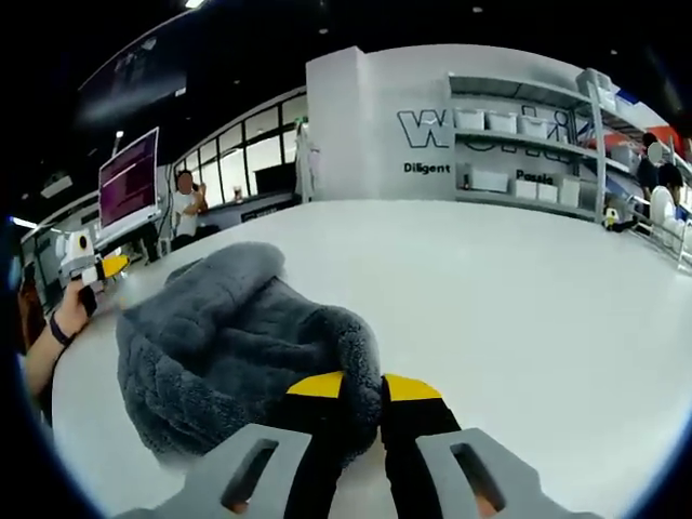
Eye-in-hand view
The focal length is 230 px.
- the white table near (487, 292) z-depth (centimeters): 23.0
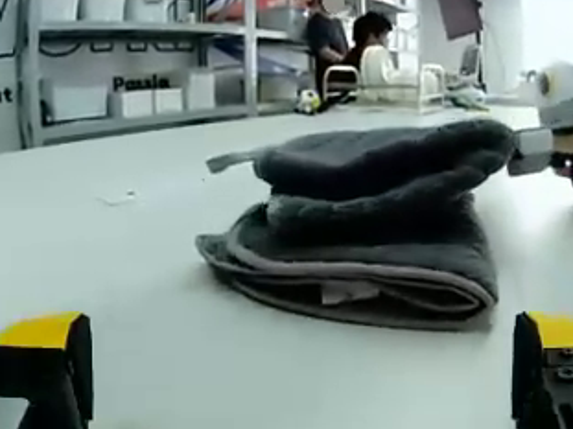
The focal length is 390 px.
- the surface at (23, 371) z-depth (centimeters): 7.7
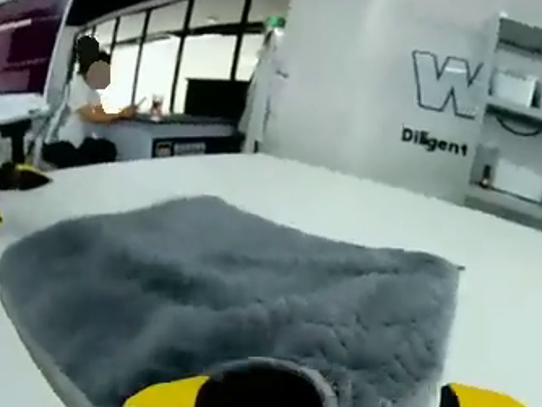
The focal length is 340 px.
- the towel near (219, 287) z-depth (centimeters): 26.5
